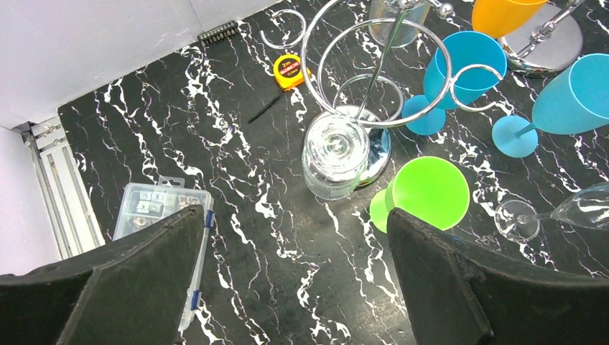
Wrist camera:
Do we move right or left to line up with the yellow tape measure at (286, 68)?
(A) right (B) left
(B) left
How far away along the pointing direction is the yellow tape measure at (286, 68) from the gripper fingertips?
(A) 19.0cm (B) 60.4cm (C) 41.1cm (D) 27.9cm
(C) 41.1cm
